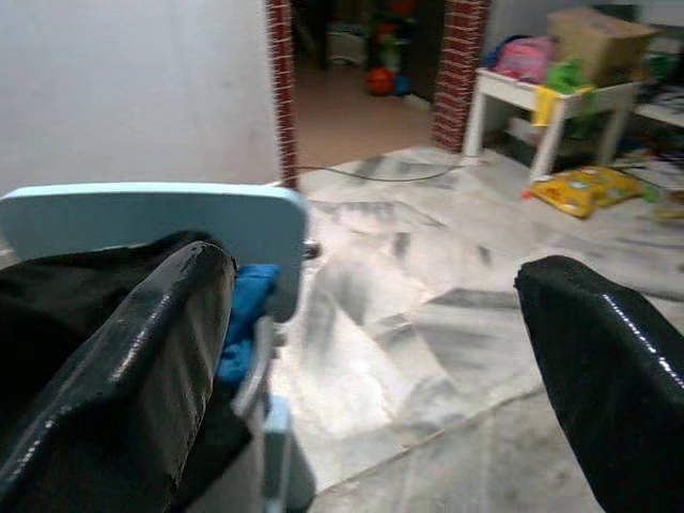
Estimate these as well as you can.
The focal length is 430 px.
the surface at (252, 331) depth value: 15.4 in
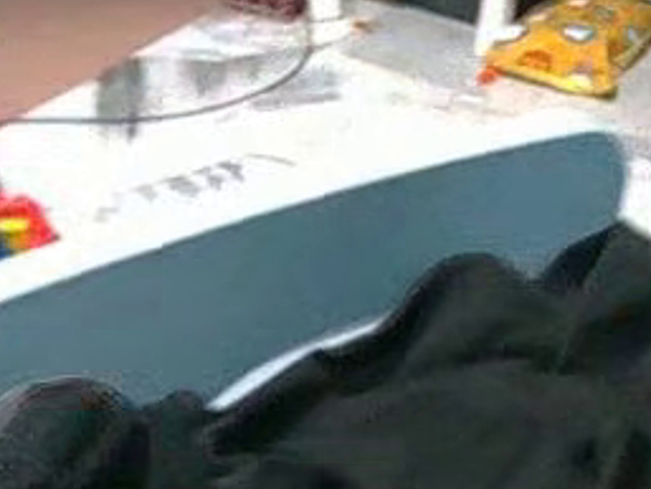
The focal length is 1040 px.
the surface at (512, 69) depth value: 72.2 in
